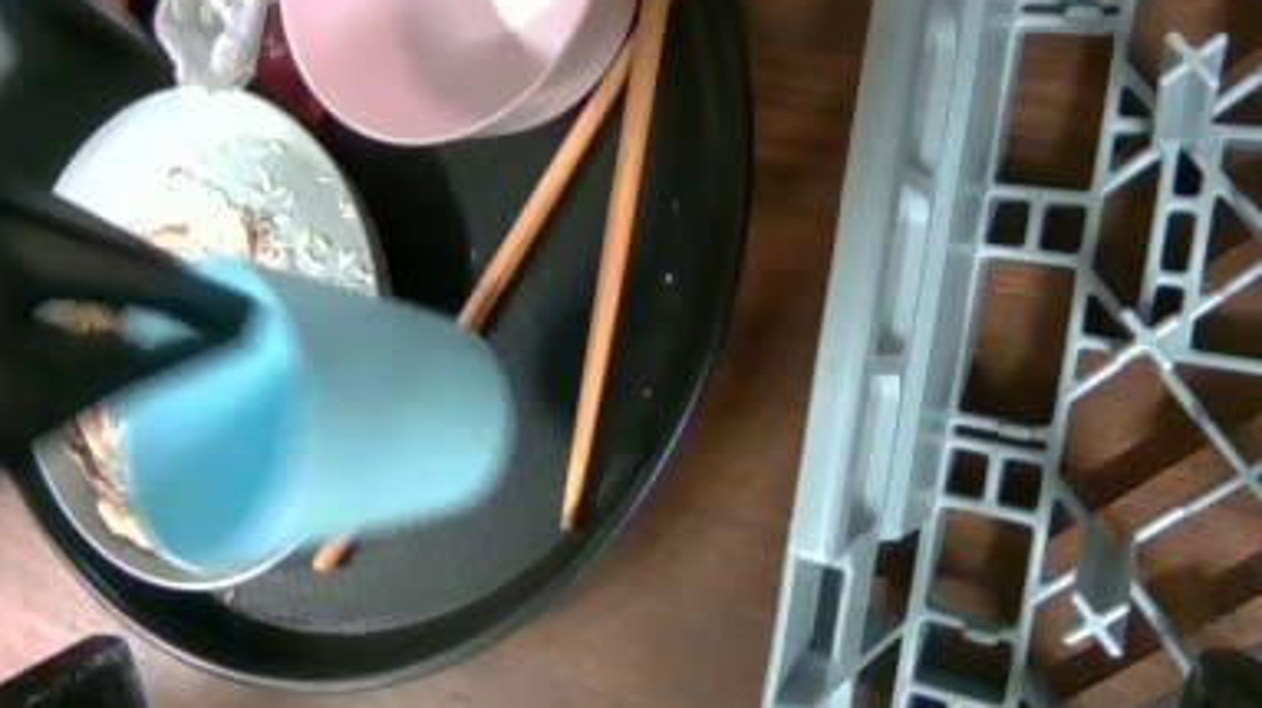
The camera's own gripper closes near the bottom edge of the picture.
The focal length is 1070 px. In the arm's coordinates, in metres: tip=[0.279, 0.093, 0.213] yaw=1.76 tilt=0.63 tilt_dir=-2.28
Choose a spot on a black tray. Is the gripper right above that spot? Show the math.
Black tray: at (439, 587)
Spot straight below the gripper: (975, 477)
Error right in the image ≈ -0.180 m
Error up in the image ≈ -0.048 m
Image right, in the arm's axes = (cos(yaw), sin(yaw)) = (cos(1.76), sin(1.76)) = (-0.188, 0.982)
Image up, in the arm's axes = (-sin(yaw), cos(yaw)) = (-0.982, -0.188)
Move = error right × image right + error up × image up = -0.180 × (-0.188, 0.982) + (-0.048) × (-0.982, -0.188) = (0.081, -0.168) m
New position = tip + move = (0.279, 0.093) + (0.081, -0.168) = (0.360, -0.075) m
Length of the move = √(0.081² + (-0.168)²) = 0.187 m
Lined up (within 0.02 m)? 0.187 ≥ 0.02, so no
